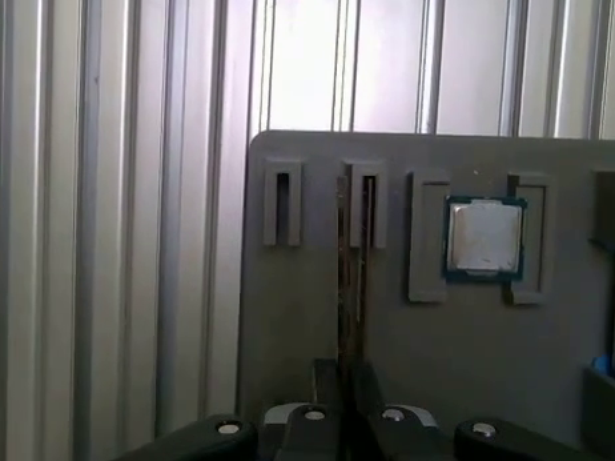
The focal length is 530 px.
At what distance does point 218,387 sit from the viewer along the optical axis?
0.255 m

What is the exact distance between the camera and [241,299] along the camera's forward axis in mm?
252

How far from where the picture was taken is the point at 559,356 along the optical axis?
0.818 ft

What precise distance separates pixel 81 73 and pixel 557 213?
22.9 centimetres

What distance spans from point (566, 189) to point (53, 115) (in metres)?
0.240

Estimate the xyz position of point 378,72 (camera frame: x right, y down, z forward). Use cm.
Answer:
(3.3, -7.3, 24.2)

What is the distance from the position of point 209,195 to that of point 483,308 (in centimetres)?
13.8

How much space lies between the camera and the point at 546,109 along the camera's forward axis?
246 millimetres

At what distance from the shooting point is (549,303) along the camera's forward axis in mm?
247

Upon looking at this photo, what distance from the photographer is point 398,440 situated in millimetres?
106

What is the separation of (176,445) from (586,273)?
0.699 feet

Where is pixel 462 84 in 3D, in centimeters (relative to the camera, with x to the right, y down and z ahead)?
(7.2, -6.8, 24.3)

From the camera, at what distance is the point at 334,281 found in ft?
0.800

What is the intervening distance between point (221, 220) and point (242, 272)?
26 millimetres

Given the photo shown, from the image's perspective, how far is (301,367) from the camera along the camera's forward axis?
24.8 cm

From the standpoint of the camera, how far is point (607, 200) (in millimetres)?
234

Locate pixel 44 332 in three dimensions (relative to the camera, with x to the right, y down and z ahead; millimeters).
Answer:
(-126, 49, 251)

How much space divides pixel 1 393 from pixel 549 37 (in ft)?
1.021
